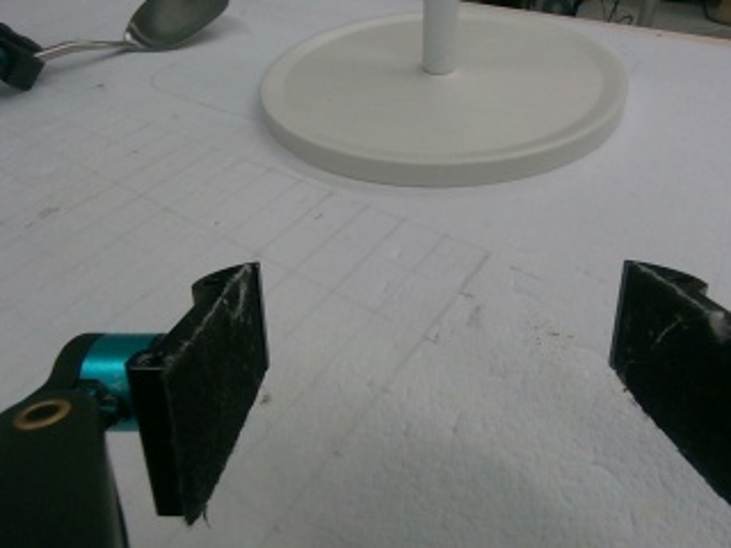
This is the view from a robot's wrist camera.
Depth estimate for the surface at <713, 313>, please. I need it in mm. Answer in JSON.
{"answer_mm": 72}
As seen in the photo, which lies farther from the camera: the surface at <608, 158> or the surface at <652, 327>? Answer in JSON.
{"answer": "surface at <608, 158>"}
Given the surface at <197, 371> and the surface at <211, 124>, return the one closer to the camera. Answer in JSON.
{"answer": "surface at <197, 371>"}
